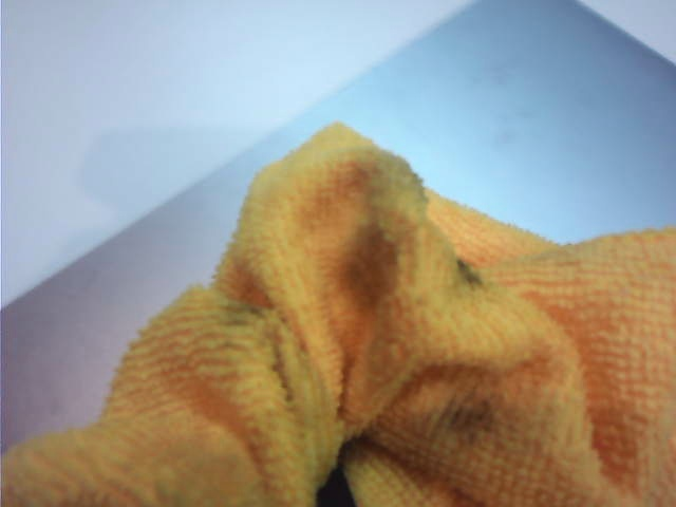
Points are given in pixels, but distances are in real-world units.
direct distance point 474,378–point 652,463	2.7 cm
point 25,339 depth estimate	12.3 cm
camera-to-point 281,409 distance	7.5 cm
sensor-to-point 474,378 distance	7.9 cm
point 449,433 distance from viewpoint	8.0 cm
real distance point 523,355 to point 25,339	11.9 cm
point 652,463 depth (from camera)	7.0 cm
